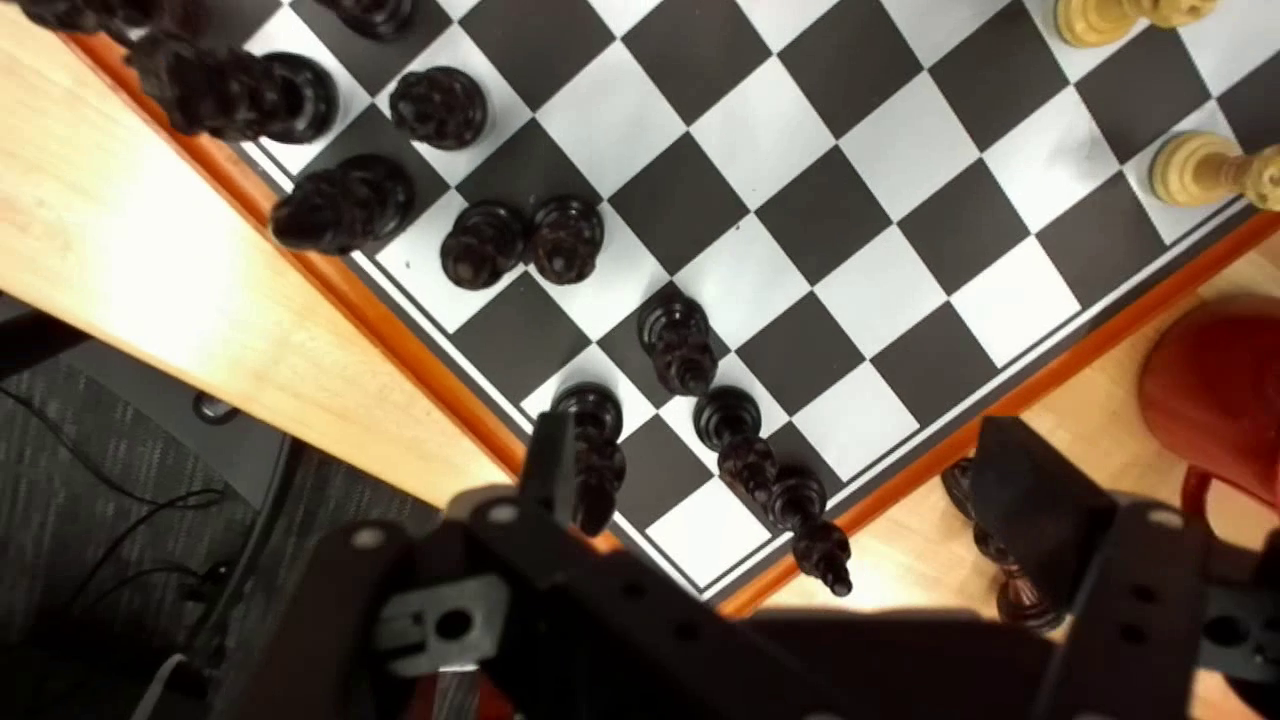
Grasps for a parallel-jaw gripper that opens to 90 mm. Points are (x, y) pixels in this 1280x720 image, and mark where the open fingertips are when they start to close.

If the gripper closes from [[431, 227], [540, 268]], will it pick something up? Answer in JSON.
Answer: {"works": false, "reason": "blocked"}

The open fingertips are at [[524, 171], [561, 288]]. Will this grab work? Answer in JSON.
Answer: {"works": false, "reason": "slips"}

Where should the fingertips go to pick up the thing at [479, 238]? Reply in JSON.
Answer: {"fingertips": [[470, 160], [498, 329]]}

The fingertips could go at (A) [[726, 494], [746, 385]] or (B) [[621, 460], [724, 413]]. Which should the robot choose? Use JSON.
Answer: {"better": "A", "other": "finger_hits_object"}

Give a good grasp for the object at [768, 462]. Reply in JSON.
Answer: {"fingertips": [[686, 464], [789, 419]]}

